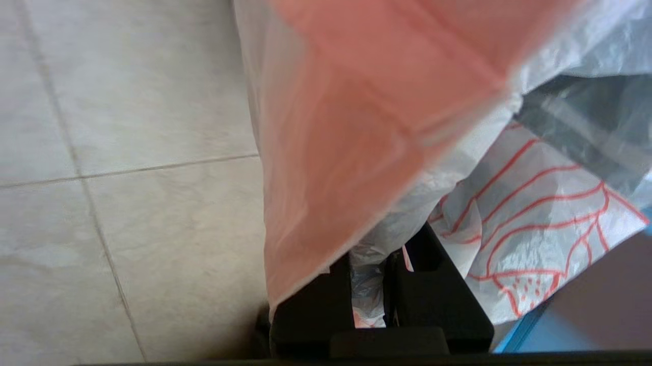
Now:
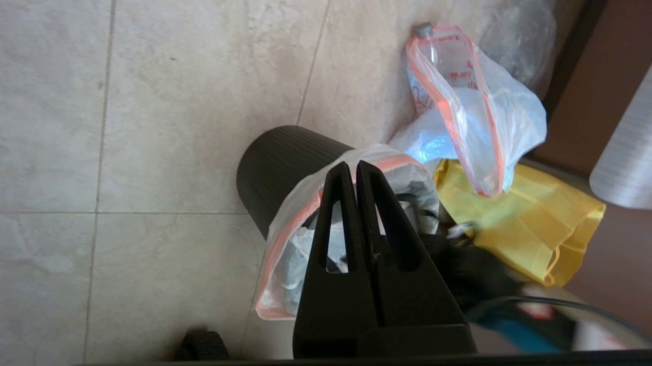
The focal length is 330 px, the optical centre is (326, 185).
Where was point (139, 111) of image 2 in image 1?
out of view
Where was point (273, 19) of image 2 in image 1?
out of view
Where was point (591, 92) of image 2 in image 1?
out of view
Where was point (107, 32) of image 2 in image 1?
out of view
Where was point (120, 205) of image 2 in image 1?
[115, 160]
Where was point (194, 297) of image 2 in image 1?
[259, 269]
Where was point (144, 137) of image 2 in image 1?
[113, 34]
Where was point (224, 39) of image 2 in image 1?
out of view
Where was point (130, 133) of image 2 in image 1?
[84, 28]
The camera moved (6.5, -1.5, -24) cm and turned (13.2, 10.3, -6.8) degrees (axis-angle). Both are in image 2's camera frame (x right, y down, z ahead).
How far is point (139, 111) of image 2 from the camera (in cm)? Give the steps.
Same point in image 1: out of view, so can't triangulate
Depth ~ 48.8 cm
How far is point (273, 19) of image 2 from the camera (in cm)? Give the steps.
Same point in image 1: out of view, so can't triangulate
Depth ~ 54.3 cm
